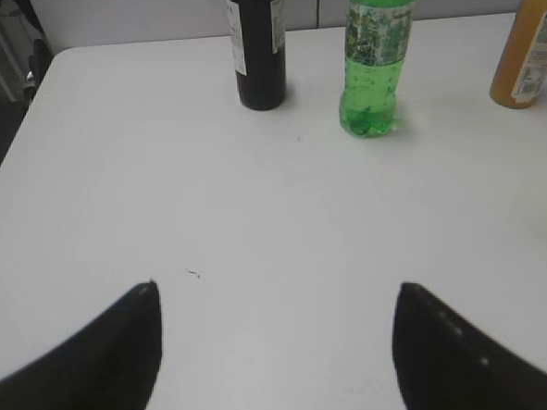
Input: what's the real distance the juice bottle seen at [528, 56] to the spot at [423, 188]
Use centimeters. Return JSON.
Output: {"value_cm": 17.6}
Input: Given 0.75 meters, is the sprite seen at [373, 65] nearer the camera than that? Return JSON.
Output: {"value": true}
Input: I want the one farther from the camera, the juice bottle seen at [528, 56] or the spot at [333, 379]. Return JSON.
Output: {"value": "juice bottle seen at [528, 56]"}
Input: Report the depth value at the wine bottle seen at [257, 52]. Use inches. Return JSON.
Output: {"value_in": 18.3}
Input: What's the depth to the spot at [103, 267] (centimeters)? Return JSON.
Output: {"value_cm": 37.8}
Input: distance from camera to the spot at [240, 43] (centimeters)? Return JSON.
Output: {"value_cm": 46.1}
